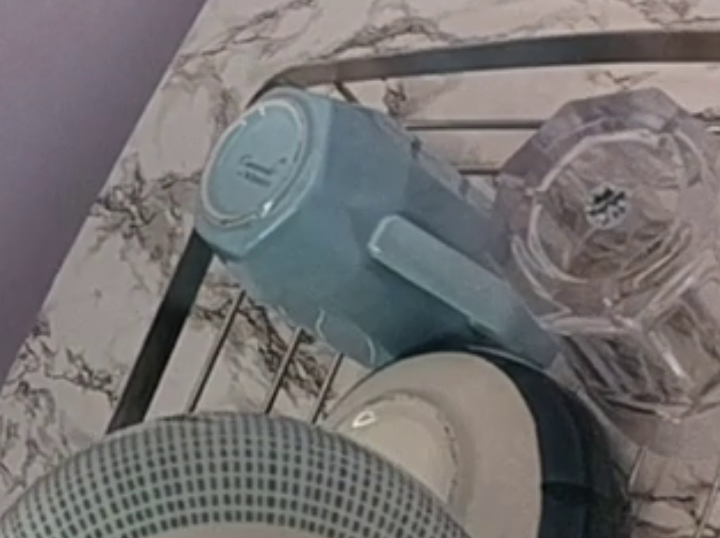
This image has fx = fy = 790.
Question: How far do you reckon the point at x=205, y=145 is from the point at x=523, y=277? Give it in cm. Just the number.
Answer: 40.5

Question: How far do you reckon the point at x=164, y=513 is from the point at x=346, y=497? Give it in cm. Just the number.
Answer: 2.8

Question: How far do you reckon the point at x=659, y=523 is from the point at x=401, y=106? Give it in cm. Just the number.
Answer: 26.7

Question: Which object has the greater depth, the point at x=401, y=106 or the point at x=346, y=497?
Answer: point at x=401, y=106

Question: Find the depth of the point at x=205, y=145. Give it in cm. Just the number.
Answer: 56.1

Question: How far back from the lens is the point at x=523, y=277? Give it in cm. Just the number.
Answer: 19.7

